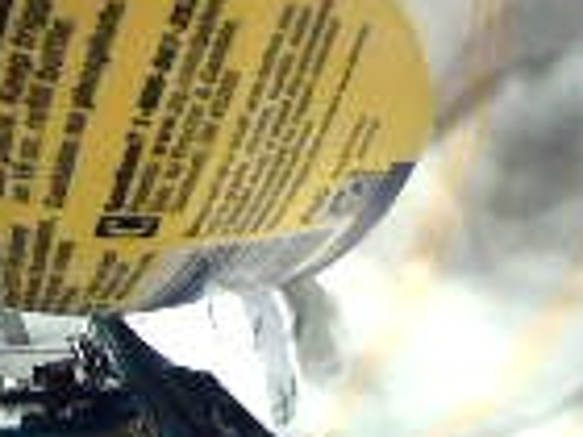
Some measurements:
<question>From the camera's point of view, which is nearer: the spot at (331, 310) or the spot at (455, 56)?
[1] the spot at (455, 56)
[2] the spot at (331, 310)</question>
<answer>1</answer>
<question>Let me know the depth of the spot at (455, 235).
[1] 13.2 cm
[2] 22.8 cm</question>
<answer>1</answer>
<question>Which one's further back, the spot at (443, 251) or the spot at (464, 35)?
[1] the spot at (464, 35)
[2] the spot at (443, 251)</question>
<answer>2</answer>
<question>How far do you reckon the spot at (455, 235) is from the spot at (526, 43)?
[1] 8.1 cm
[2] 11.7 cm</question>
<answer>1</answer>
<question>Looking at this photo, what's the depth of the spot at (460, 114)?
[1] 11.1 cm
[2] 19.3 cm</question>
<answer>1</answer>
<question>Distance of the spot at (526, 43) from the lens?
[1] 3.0 cm
[2] 5.0 cm
[3] 8.4 cm
[4] 14.0 cm</question>
<answer>3</answer>
<question>The spot at (331, 310) is how far from the spot at (460, 114)?
[1] 13.2 cm
[2] 8.3 cm</question>
<answer>1</answer>
